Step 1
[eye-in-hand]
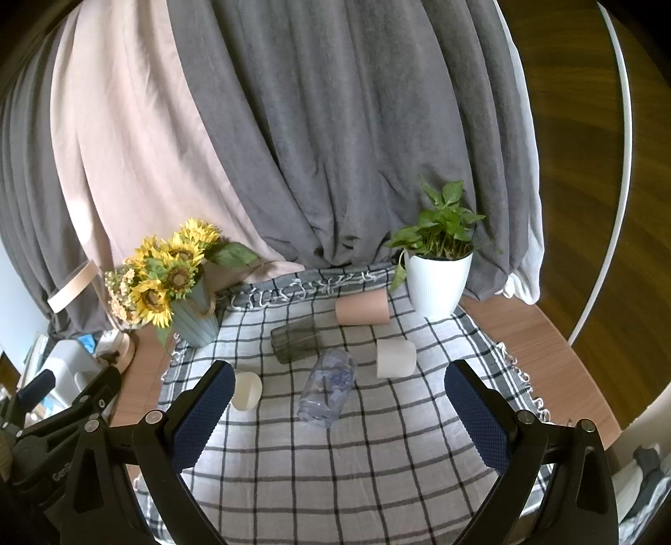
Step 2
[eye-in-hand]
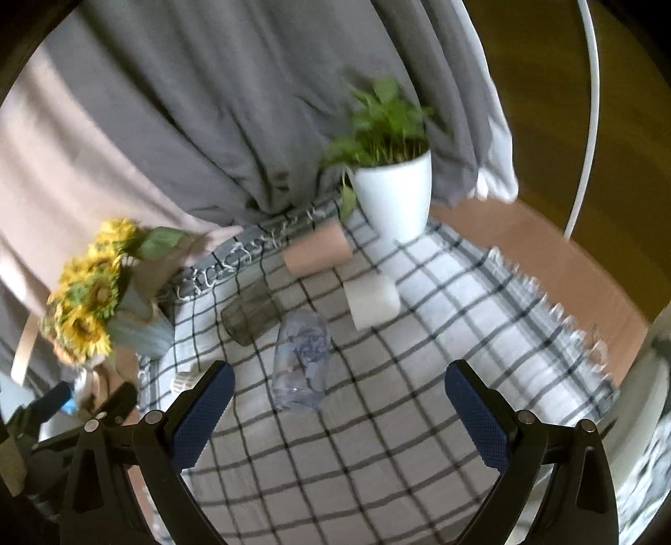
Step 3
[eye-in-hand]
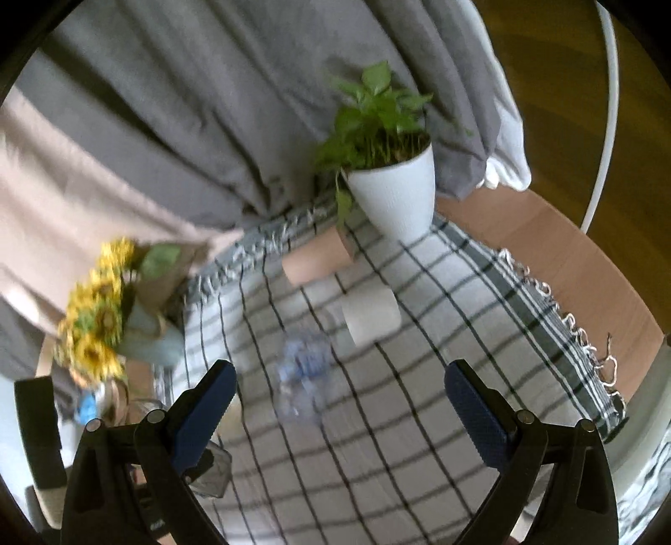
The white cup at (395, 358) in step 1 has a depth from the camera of 39.8 cm.
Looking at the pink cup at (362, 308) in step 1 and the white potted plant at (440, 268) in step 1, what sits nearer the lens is the white potted plant.
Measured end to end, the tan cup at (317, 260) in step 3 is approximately 11.3 cm.
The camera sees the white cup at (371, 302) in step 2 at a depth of 31.9 cm.
